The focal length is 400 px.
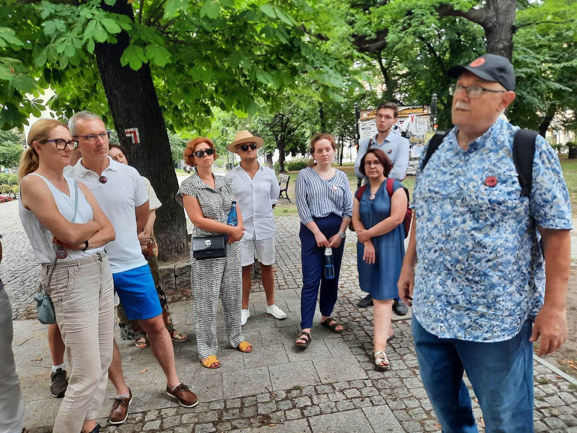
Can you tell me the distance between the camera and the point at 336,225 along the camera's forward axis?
13.1 feet

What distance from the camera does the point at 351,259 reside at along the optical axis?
710 cm

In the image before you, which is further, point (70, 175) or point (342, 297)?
point (342, 297)

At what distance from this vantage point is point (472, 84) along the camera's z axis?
167 cm

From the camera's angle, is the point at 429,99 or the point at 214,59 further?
the point at 429,99

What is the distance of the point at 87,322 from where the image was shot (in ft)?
7.84

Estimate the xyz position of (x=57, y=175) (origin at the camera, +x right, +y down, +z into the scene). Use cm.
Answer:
(-137, -24, 239)

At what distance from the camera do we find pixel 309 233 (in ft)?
13.1

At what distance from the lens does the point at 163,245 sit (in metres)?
5.86

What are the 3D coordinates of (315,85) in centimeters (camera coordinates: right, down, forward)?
(36, -172, 528)

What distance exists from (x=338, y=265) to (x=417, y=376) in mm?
1275

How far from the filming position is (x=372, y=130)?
1786cm

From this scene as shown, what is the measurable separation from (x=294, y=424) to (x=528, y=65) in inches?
805

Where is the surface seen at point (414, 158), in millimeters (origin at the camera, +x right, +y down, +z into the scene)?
(5818, -2690, 18609)

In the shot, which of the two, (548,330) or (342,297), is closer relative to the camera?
(548,330)

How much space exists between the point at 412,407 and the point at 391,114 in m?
2.84

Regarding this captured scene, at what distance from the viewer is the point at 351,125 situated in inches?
1283

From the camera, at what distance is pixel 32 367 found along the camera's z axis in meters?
3.92

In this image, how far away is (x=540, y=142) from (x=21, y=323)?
19.3 feet

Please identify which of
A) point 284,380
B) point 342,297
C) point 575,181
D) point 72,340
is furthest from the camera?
point 575,181

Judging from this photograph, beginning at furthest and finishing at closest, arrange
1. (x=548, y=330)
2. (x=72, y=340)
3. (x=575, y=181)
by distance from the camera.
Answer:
(x=575, y=181) → (x=72, y=340) → (x=548, y=330)

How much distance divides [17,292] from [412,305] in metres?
6.79

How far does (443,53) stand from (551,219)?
19.7 metres
